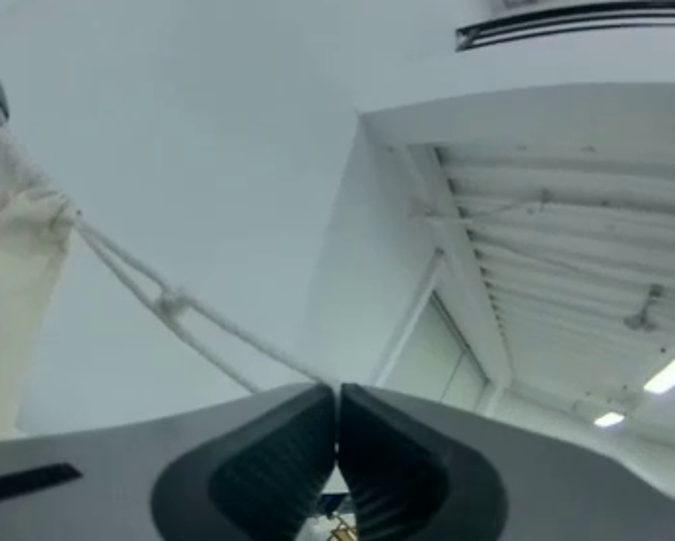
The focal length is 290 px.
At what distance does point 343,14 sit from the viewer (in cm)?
102.6

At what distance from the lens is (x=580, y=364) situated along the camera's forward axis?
9.069ft

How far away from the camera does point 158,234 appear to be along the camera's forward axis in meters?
0.811

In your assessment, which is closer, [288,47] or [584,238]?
[288,47]

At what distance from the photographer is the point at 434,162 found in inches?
60.15

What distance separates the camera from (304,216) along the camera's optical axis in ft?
3.843

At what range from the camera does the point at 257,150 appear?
96.4 cm

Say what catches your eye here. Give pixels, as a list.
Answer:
- knotted double string [176,310]

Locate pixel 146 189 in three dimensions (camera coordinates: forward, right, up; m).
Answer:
(0.756, -0.562, 0.227)

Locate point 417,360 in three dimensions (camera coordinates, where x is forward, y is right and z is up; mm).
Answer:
(2606, 723, -835)

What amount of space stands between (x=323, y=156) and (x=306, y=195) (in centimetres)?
18.6

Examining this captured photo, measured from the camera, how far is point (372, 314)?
163.9 cm

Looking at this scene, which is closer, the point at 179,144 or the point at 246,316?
the point at 179,144

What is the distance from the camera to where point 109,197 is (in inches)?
27.15

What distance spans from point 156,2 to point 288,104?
1.868 ft

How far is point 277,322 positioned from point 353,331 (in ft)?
1.630

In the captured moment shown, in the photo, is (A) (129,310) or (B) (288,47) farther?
(B) (288,47)

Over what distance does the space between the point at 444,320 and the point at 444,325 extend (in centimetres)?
8.3
